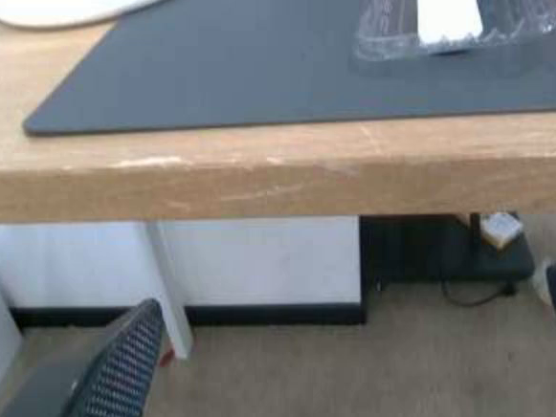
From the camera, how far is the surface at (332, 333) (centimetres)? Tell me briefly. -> Around 110.2 centimeters.
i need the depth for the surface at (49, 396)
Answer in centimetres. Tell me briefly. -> About 8.6 centimeters.
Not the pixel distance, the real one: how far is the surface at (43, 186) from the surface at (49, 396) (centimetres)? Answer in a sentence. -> The distance is about 15.6 centimeters.
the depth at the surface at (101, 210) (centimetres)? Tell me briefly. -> Around 22.2 centimeters.
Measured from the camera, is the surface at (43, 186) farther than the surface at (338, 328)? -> no
